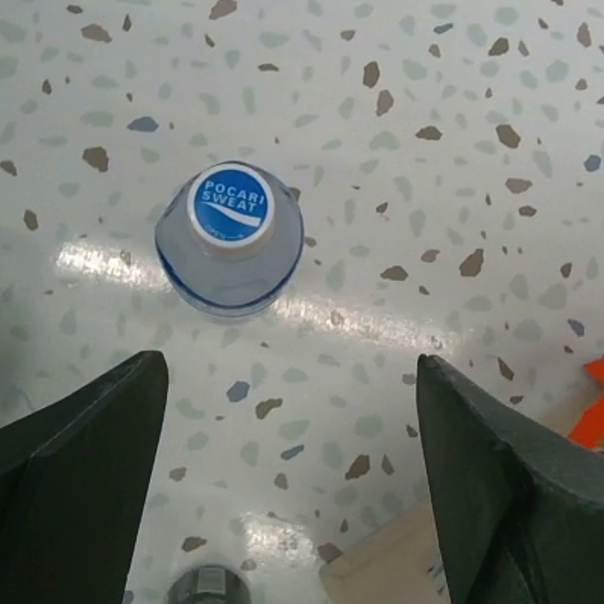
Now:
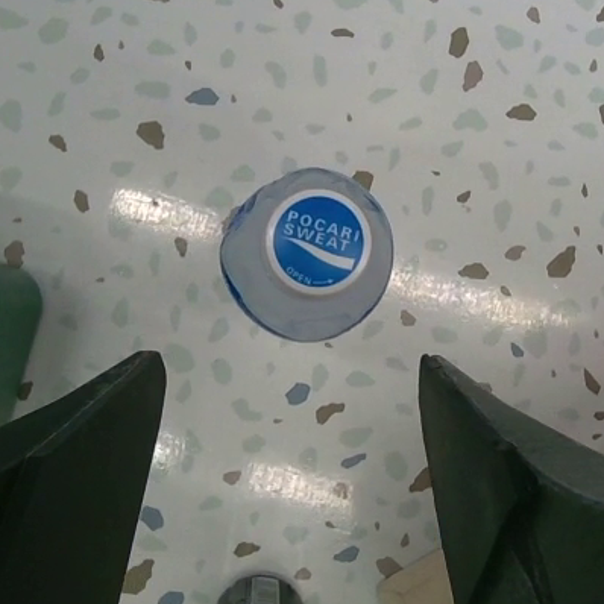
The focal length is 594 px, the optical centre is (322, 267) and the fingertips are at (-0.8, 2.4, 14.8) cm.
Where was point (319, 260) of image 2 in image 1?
[232, 219]
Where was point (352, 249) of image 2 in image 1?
[258, 210]
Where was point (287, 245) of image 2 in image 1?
[205, 208]
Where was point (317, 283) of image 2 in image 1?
[230, 237]
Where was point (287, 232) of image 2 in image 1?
[205, 198]
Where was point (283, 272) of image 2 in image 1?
[202, 230]
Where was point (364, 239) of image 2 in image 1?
[268, 202]
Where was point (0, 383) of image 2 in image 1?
out of view
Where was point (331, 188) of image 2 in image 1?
[242, 164]
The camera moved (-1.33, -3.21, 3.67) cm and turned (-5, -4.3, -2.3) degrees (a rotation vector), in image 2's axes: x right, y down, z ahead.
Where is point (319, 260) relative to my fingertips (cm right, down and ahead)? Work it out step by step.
In image 1: (232, 219)
Lens distortion: small
Without the rotation = (232, 219) rotated by (5, 4.3, 2.3) degrees = (279, 164)
Shift in y = 164 − 260 = -96 px
Pixels from centre = 164 − 267 = -103 px
Depth = (focal length × move down − pixels from centre × move ahead) ÷ shift = (594 × (-3.21) − (-103) × 3.67) ÷ (-96) = (-1906.74 − (-378.01)) ÷ (-96) = -1528.73 ÷ (-96) = 15.9 cm
Right of the camera = (x − centre x) × depth ÷ focal length = (319 − 322) × 15.9 ÷ 594 = -0.1 cm
Down from the camera = (y − centre y) × depth ÷ focal length = (260 − 267) × 15.9 ÷ 594 = -0.2 cm
Offset = (right, down, depth) − fingertips = (-0.1, -0.2, 15.9) − (-0.8, 2.4, 14.8) = (0.7, -2.6, 1.1) cm
Would closing now pinch that exact spot? no
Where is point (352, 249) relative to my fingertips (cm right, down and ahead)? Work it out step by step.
In image 1: (258, 210)
Lens distortion: small
Without the rotation = (258, 210) rotated by (5, 4.3, 2.3) degrees = (306, 156)
Shift in y = 156 − 249 = -93 px
Pixels from centre = 156 − 267 = -111 px
Depth = (focal length × move down − pixels from centre × move ahead) ÷ shift = (594 × (-3.21) − (-111) × 3.67) ÷ (-93) = (-1906.74 − (-407.37)) ÷ (-93) = -1499.37 ÷ (-93) = 16.1 cm
Right of the camera = (x − centre x) × depth ÷ focal length = (352 − 322) × 16.1 ÷ 594 = 0.8 cm
Down from the camera = (y − centre y) × depth ÷ focal length = (249 − 267) × 16.1 ÷ 594 = -0.5 cm
Offset = (right, down, depth) − fingertips = (0.8, -0.5, 16.1) − (-0.8, 2.4, 14.8) = (1.6, -2.9, 1.3) cm
Would closing now pinch that exact spot? no
